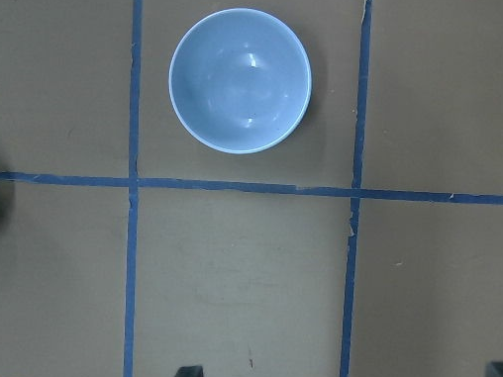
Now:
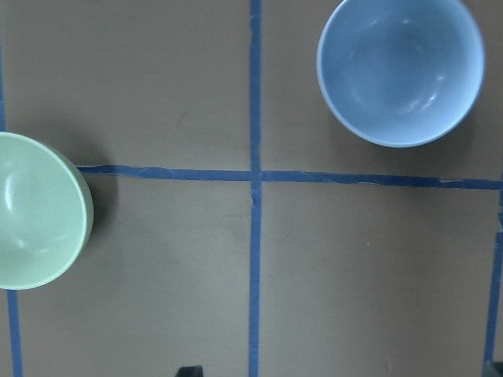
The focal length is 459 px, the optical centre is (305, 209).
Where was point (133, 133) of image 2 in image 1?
[29, 143]
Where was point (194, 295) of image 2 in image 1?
[77, 289]
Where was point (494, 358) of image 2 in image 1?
[350, 357]
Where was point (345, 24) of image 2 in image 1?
[195, 50]
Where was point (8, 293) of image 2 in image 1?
out of view
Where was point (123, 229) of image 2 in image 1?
[18, 227]
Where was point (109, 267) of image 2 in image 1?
[4, 262]
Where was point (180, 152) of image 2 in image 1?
[68, 161]
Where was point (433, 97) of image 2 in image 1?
[279, 111]
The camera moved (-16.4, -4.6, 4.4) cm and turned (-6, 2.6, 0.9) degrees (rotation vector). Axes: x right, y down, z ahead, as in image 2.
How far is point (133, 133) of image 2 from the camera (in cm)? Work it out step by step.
Match in image 1: (29, 143)
Lens distortion: small
Corrected for the turn = (29, 143) rotated by (6, -2.6, -0.9) degrees = (-8, 95)
Parallax in x = -8 - 133 = -141 px
Pixels from centre = -8 - 305 = -313 px
Depth = (focal length × move right - pixels from centre × move ahead) / parallax = (459 × (-16.4) - (-313) × 4.4) / (-141) = (-7527.6 - (-1377.2)) / (-141) = -6150.4 / (-141) = 43.6 cm
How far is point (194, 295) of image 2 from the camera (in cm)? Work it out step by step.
Match in image 1: (77, 289)
Lens distortion: small
Corrected for the turn = (77, 289) rotated by (6, -2.6, -0.9) degrees = (55, 245)
Parallax in x = 55 - 194 = -139 px
Pixels from centre = 55 - 305 = -250 px
Depth = (focal length × move right - pixels from centre × move ahead) / parallax = (459 × (-16.4) - (-250) × 4.4) / (-139) = (-7527.6 - (-1100)) / (-139) = -6427.6 / (-139) = 46.2 cm
